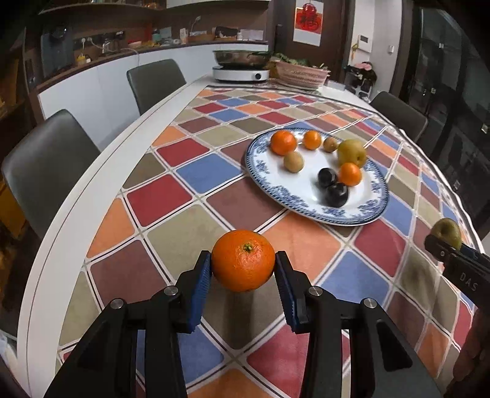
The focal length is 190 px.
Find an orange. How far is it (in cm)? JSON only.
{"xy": [242, 256], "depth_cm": 9.6}
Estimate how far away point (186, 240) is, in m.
0.17
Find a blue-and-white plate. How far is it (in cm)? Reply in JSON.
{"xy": [298, 192], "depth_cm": 21.4}
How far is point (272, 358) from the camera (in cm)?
10.6
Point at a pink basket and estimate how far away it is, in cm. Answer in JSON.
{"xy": [296, 75], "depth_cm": 57.3}
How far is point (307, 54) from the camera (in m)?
1.58
